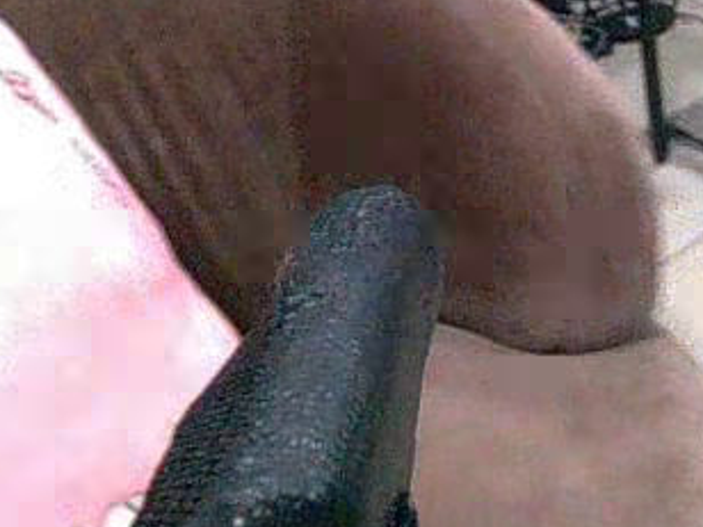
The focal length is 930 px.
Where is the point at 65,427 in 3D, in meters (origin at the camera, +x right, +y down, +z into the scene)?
(-0.153, 0.088, 0.552)

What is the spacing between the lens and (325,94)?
0.803 metres

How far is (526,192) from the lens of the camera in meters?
0.712

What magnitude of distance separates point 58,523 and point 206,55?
42.2cm

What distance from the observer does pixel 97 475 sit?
1.833 feet

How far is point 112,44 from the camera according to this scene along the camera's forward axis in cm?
82.2

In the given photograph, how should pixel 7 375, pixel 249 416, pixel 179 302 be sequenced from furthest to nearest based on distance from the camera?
pixel 179 302 → pixel 7 375 → pixel 249 416

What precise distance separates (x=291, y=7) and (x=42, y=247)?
13.28 inches

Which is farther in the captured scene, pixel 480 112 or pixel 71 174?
pixel 480 112

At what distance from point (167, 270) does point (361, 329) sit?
58.6 cm

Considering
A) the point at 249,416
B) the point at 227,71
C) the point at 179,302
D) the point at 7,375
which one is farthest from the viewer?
the point at 227,71

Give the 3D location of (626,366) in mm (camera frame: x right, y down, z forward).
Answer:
(226, 85, 757)

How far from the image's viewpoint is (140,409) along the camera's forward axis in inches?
23.06

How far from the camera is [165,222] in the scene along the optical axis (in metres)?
0.843

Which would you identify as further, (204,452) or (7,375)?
(7,375)

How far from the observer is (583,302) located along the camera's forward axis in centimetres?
73.4

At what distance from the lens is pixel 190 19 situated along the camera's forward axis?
82.2 centimetres

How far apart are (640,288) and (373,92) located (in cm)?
27.2

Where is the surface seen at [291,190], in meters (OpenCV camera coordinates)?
(-0.051, -0.065, 0.841)

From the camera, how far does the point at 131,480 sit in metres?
0.572

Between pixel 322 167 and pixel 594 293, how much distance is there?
10.19 inches

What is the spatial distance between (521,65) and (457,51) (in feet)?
0.180

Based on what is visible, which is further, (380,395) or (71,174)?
(71,174)
